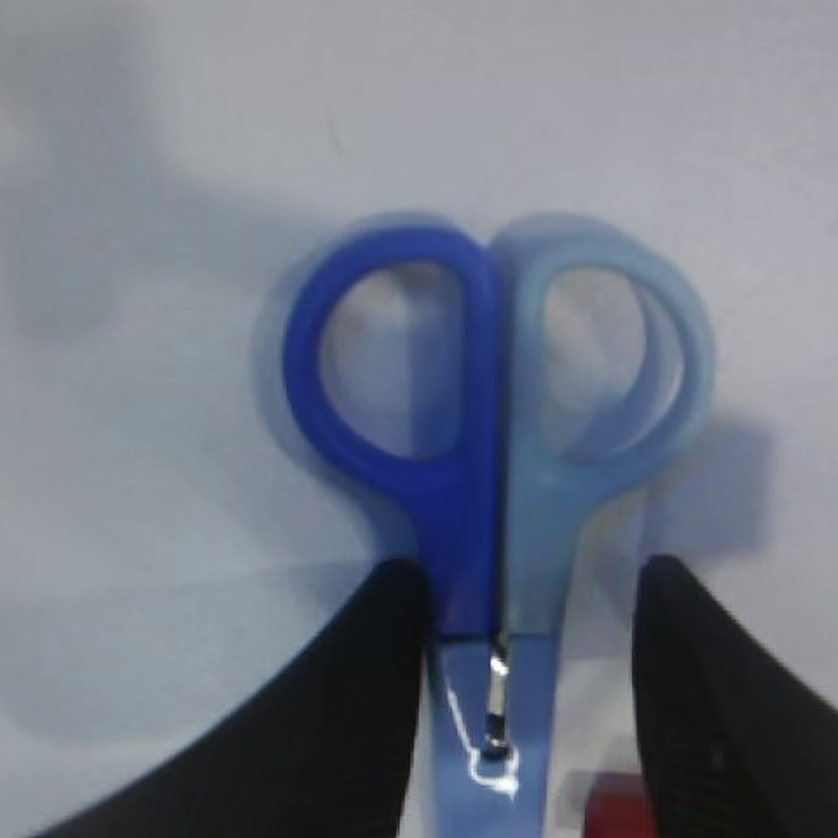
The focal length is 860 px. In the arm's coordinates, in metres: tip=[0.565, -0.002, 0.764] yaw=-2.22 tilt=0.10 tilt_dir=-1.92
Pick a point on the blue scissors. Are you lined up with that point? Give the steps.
Blue scissors: at (500, 507)
Where the gripper would land: (527, 616)
Error right in the image ≈ -0.004 m
Error up in the image ≈ 0.018 m
Image right, in the arm's axes = (cos(yaw), sin(yaw)) = (cos(-2.22), sin(-2.22)) = (-0.605, -0.797)
Image up, in the arm's axes = (-sin(yaw), cos(yaw)) = (0.797, -0.605)
Move = error right × image right + error up × image up = -0.004 × (-0.605, -0.797) + 0.018 × (0.797, -0.605) = (0.017, -0.008) m
Goal = tip + move = (0.565, -0.002) + (0.017, -0.008) = (0.582, -0.010) m
Distance to move = √(0.017² + (-0.008)²) = 0.019 m
Lined up (within 0.02 m)? 0.019 < 0.02, so yes
